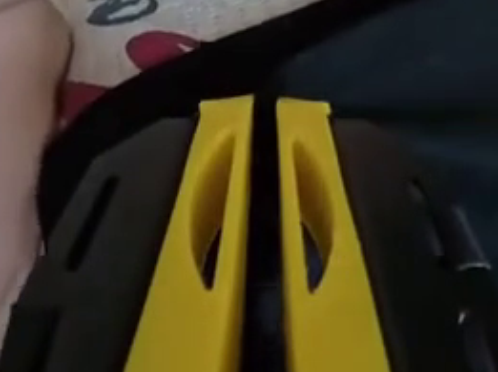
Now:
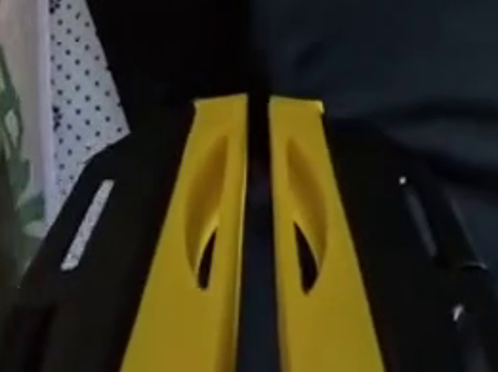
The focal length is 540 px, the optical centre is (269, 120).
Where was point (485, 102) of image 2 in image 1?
out of view
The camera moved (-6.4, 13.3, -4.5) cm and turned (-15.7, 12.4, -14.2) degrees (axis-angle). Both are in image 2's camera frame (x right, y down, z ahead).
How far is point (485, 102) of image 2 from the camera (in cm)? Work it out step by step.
In image 1: out of view, so can't triangulate
Depth by eye: about 37.3 cm
